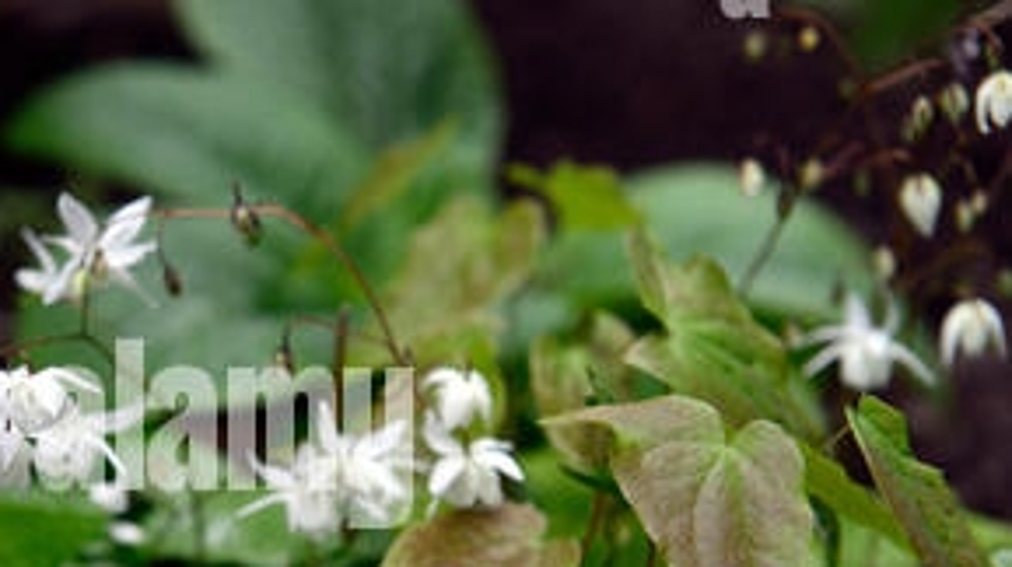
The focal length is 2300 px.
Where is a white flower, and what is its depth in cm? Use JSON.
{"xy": [341, 477], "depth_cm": 34.5}
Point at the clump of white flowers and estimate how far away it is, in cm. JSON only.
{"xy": [5, 418], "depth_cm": 32.8}
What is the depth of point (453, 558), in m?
0.345
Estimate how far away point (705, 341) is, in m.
0.358
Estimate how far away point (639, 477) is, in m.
0.318
